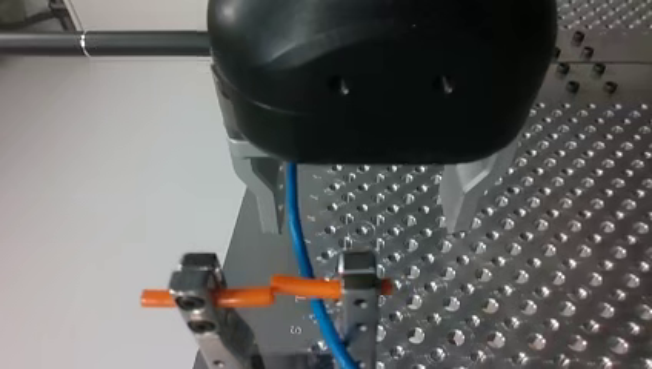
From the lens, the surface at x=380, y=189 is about 32.0 cm away.
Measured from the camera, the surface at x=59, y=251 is 32.5 cm away.
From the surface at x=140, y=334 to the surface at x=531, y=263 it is 23.2 cm.
